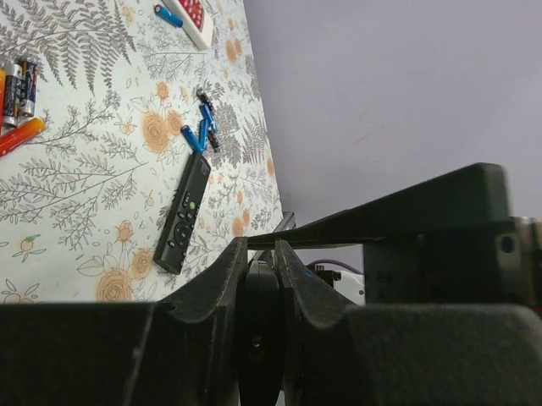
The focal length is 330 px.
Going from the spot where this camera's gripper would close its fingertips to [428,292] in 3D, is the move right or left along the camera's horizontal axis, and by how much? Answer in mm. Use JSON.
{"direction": "right", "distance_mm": 76}

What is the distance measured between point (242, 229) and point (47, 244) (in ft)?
1.098

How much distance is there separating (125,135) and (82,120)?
49 millimetres

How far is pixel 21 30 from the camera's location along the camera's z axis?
23.4cm

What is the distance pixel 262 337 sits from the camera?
92 mm

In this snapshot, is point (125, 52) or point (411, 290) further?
point (125, 52)

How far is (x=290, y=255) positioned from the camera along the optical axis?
11.9 centimetres

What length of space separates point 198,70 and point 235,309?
1.441 feet

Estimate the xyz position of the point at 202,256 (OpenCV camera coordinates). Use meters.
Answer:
(-0.079, 0.065, 0.430)

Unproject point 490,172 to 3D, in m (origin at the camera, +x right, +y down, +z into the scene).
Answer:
(0.077, -0.012, 0.112)

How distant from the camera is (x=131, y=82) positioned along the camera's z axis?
1.093ft

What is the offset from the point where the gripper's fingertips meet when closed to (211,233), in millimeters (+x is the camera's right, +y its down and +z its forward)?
(-71, 20, 306)

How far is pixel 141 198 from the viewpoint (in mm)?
334

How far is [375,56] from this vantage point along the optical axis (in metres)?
0.641

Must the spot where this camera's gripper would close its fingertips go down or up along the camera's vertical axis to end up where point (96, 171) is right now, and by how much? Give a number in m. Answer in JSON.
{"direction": "up", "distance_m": 0.048}

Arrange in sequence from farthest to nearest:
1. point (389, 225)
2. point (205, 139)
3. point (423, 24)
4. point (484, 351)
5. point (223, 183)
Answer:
point (423, 24) > point (223, 183) > point (205, 139) > point (389, 225) > point (484, 351)

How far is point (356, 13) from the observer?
629mm

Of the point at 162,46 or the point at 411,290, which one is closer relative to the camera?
the point at 411,290

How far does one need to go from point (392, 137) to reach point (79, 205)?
0.601 metres

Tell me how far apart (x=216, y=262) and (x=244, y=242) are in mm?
26

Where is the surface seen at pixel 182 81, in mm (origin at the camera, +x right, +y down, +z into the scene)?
(-104, -158, 421)

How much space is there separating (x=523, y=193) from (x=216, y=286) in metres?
0.758

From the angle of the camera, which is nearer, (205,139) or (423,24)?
(205,139)

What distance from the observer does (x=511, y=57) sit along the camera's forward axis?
57.3cm

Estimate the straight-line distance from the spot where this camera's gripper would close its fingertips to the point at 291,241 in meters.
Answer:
0.019

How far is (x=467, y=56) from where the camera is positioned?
593mm

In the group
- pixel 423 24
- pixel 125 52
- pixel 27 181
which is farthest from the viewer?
pixel 423 24
